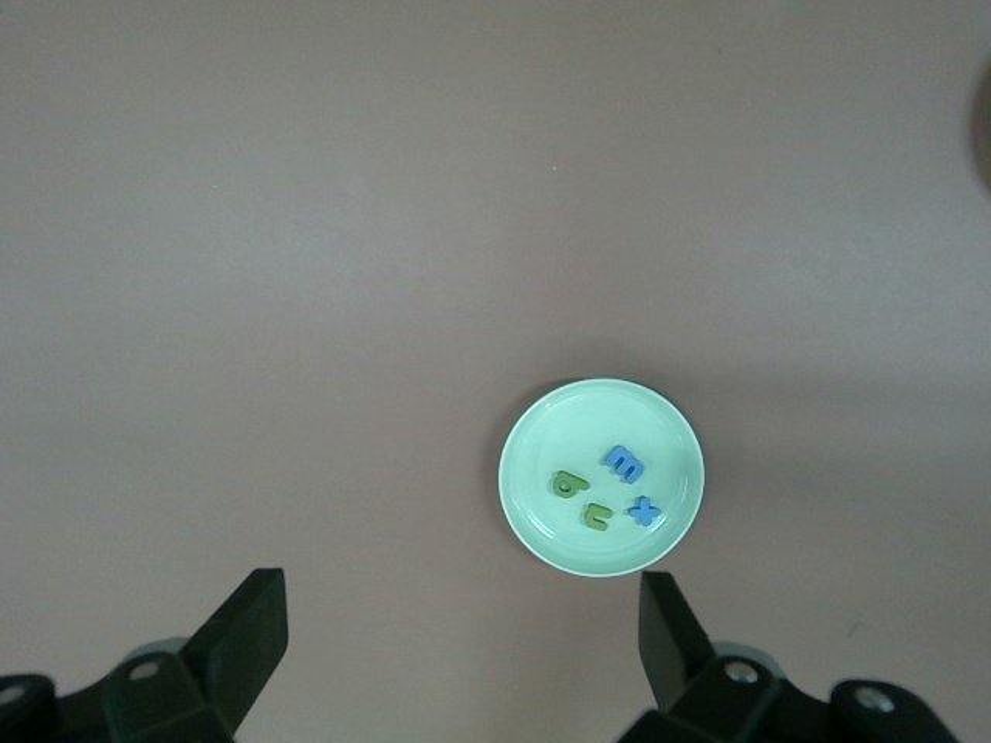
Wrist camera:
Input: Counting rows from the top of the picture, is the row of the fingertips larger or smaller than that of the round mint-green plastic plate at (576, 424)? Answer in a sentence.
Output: The row number is larger for the fingertips.
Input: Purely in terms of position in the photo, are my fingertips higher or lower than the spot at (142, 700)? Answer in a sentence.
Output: In the photo, the fingertips appear higher than the spot at (142, 700).
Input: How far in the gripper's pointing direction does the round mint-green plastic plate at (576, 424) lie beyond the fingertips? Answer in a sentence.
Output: Ignoring sideways offset, the round mint-green plastic plate at (576, 424) is ahead of the fingertips along the gripper's pointing direction by 0.436 m.
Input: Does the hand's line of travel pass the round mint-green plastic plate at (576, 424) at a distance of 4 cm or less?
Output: No.
